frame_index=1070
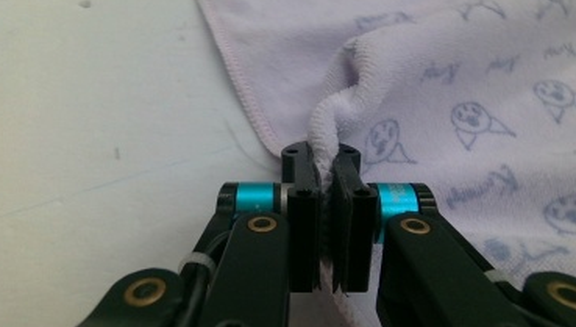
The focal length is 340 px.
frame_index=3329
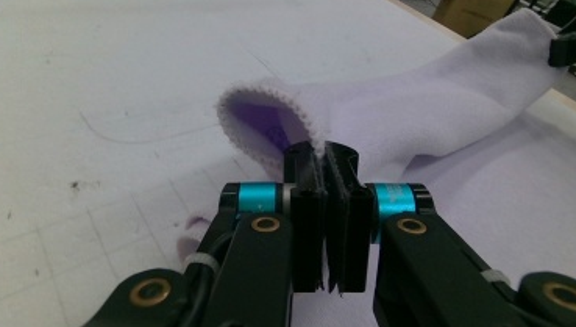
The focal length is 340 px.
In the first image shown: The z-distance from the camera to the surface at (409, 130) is 5 inches.
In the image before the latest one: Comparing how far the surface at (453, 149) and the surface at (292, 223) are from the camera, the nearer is the surface at (292, 223).
